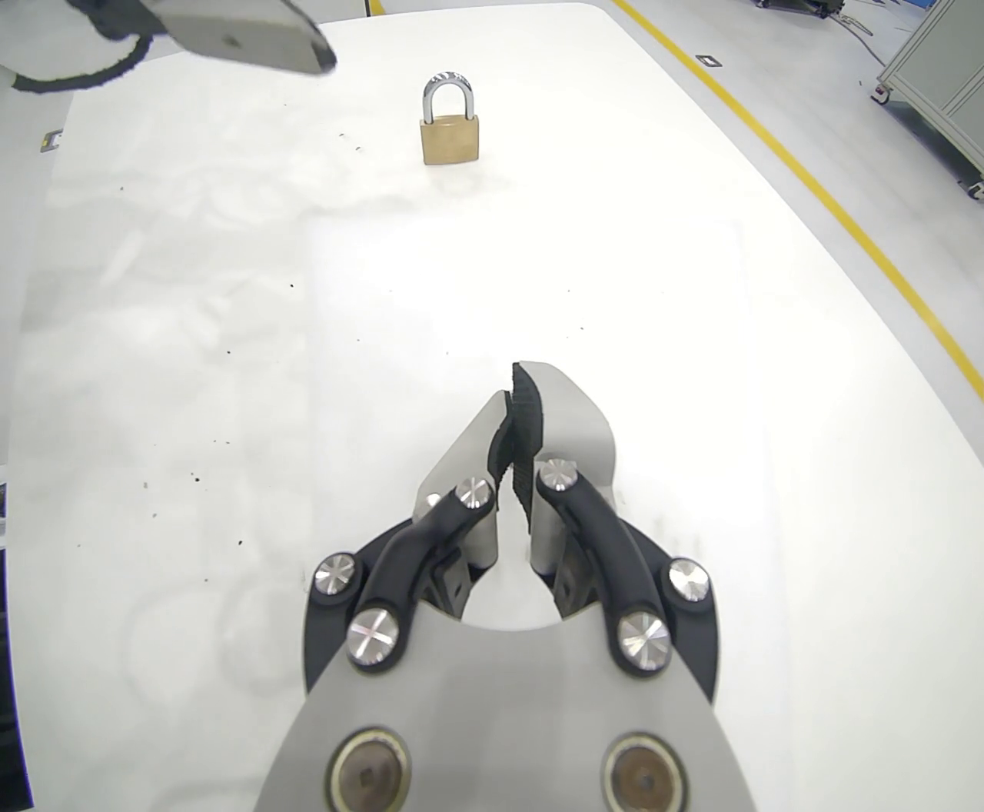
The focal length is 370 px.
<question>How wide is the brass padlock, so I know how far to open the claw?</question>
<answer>4.1 centimeters</answer>
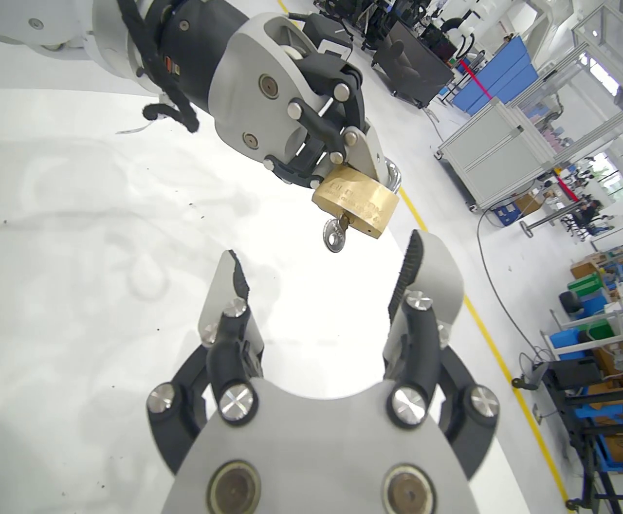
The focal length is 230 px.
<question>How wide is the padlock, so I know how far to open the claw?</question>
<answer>2.8 centimeters</answer>
